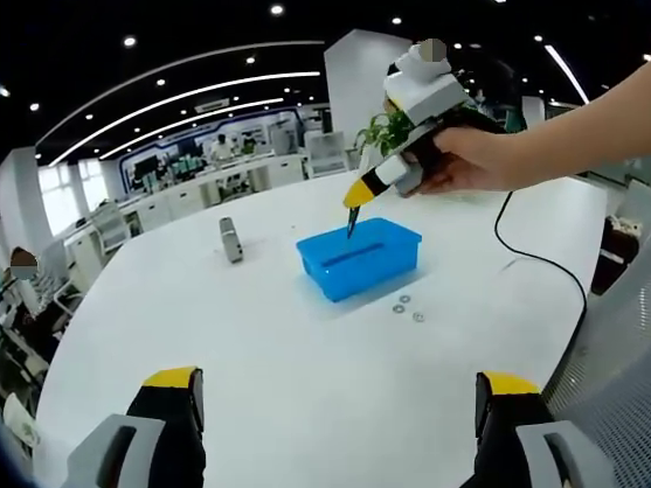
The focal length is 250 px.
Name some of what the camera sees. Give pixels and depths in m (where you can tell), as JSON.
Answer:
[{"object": "black cable", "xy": [528, 255]}, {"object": "grey metal block", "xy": [231, 241], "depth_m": 0.465}, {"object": "blue container", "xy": [358, 256]}]

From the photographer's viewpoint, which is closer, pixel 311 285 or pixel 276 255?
pixel 311 285

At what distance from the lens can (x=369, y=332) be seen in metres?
0.271

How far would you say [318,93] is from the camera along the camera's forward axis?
4790 millimetres

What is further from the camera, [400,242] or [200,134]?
[200,134]

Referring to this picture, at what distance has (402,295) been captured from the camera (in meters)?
0.320

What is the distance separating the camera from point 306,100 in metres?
4.823

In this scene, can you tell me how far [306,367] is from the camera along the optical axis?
239mm

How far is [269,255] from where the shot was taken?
19.48 inches

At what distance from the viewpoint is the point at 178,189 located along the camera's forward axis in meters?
2.209

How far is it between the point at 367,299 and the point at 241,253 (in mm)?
285

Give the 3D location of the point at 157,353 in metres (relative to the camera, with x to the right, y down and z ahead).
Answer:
(-0.246, 0.152, 0.269)

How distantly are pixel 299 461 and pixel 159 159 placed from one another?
18.976 feet

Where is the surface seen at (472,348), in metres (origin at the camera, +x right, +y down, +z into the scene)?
(0.158, 0.113, 0.215)

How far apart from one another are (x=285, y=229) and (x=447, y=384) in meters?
0.504

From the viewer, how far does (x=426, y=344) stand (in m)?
0.237

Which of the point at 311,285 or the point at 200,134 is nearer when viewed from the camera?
the point at 311,285

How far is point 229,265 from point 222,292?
3.84 inches
